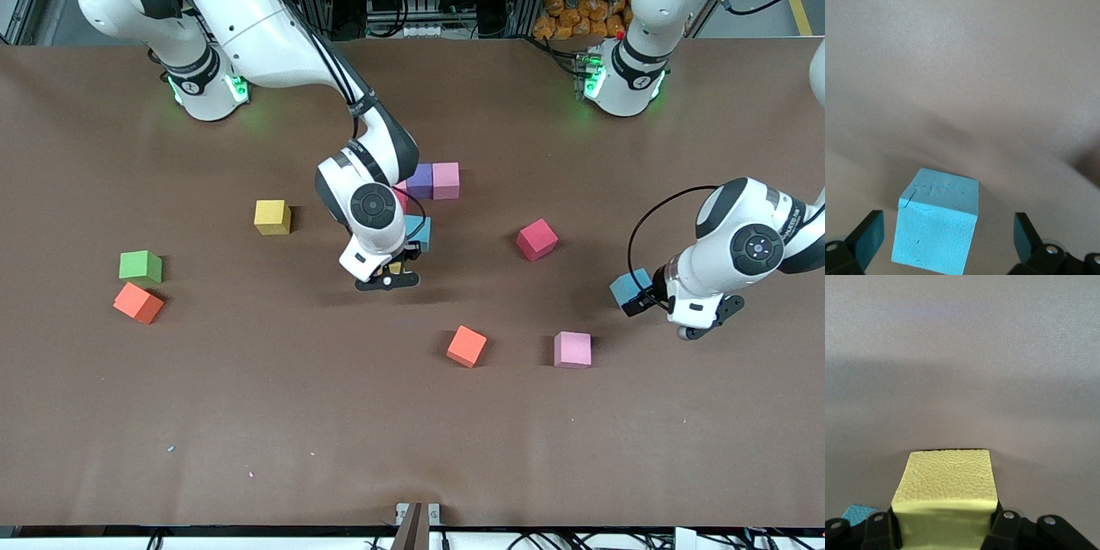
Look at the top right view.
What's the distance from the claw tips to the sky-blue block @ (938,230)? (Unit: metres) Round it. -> 0.01m
